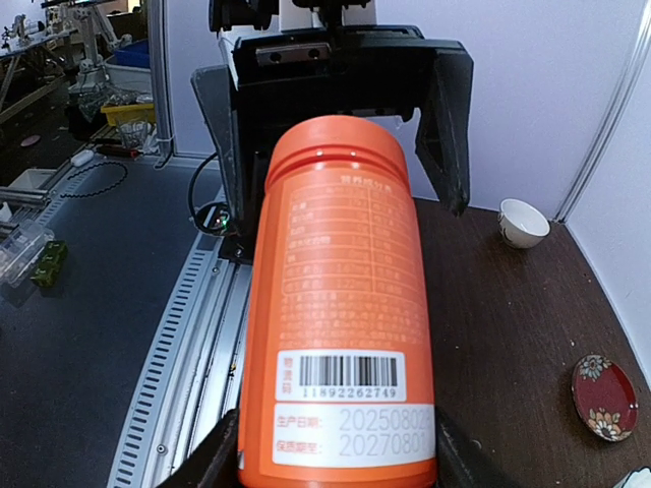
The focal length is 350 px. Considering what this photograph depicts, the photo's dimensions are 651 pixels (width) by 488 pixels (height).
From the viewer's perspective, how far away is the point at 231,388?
1.235 ft

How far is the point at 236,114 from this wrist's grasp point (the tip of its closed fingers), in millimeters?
127

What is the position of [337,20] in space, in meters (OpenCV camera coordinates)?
(0.004, -0.123, 0.166)

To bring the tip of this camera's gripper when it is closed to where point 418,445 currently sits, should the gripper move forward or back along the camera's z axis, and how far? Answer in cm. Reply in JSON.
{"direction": "back", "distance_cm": 2.8}

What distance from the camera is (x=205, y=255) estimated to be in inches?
20.64

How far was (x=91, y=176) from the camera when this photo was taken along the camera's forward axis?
0.641 meters

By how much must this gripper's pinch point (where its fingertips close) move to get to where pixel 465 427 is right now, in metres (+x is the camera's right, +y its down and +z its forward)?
(0.168, 0.179, 0.277)

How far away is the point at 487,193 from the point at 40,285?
3.108ft

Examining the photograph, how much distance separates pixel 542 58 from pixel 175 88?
779mm

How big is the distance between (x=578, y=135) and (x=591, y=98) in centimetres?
10.1

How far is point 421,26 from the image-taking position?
547 mm

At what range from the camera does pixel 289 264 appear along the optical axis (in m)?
0.081

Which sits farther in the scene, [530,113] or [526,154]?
[526,154]

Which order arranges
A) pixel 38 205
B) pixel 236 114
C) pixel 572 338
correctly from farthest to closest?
pixel 38 205, pixel 572 338, pixel 236 114

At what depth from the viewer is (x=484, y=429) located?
0.367 m

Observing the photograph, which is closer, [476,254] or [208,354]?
[208,354]

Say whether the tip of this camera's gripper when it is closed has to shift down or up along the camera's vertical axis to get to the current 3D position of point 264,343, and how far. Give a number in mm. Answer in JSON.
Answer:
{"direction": "up", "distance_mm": 32}

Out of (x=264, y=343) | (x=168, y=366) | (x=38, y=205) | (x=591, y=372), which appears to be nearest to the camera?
(x=264, y=343)

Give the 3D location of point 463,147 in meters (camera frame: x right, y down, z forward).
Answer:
(0.057, -0.040, 0.138)

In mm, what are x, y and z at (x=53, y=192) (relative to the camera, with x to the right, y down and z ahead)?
(-612, -108, 588)

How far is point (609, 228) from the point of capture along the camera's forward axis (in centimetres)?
62.1

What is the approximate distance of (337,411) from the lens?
0.203ft

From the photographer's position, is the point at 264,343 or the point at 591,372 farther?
the point at 591,372

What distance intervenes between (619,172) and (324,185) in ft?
2.792

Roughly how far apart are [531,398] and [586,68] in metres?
0.683

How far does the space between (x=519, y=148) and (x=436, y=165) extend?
681 millimetres

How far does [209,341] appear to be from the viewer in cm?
41.8
